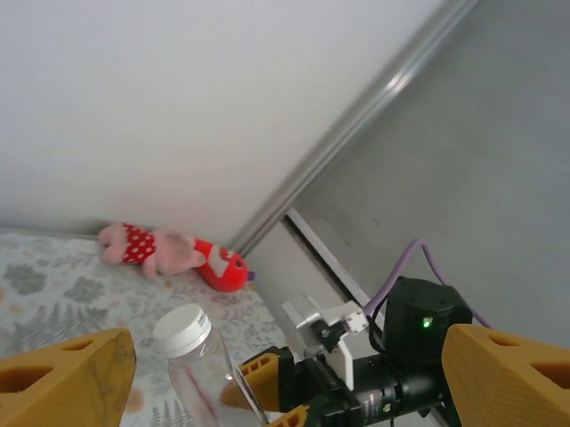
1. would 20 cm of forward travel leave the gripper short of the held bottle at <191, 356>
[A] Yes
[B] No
B
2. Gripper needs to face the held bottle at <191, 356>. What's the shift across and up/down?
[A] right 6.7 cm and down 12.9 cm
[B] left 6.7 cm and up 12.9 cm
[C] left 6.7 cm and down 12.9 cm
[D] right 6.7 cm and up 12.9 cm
C
